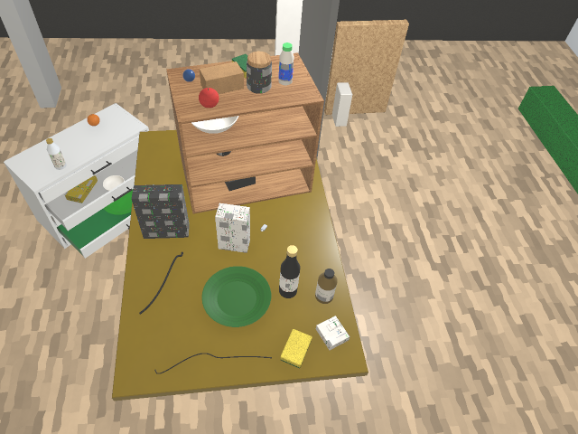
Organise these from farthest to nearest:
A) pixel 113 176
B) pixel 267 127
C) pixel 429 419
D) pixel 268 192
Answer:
pixel 113 176 → pixel 429 419 → pixel 268 192 → pixel 267 127

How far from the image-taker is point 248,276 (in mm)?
1545

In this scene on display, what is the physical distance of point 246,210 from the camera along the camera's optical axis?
151.2 cm

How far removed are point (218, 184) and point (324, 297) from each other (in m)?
0.630

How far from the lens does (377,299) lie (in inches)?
99.91

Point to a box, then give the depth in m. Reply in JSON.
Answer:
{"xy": [161, 211], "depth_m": 1.525}

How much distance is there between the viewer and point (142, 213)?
1527 mm

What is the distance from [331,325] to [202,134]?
75.2cm

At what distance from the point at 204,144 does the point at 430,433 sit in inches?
63.87

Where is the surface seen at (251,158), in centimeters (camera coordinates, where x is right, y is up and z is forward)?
(-13.8, 21.3, 170.5)

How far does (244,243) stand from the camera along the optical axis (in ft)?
5.177

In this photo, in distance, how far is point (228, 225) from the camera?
151.3 centimetres

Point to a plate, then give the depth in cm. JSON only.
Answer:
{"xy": [236, 297], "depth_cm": 150.3}

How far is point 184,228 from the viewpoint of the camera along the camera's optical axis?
5.263ft

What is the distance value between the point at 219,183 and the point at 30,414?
1372mm

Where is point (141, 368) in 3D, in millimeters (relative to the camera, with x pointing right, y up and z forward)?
(-429, -438, 1341)

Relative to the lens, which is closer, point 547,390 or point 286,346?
point 286,346

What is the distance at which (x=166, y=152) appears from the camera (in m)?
1.914

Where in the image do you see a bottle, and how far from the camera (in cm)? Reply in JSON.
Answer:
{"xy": [289, 274], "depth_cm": 140.7}

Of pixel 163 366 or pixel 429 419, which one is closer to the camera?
pixel 163 366
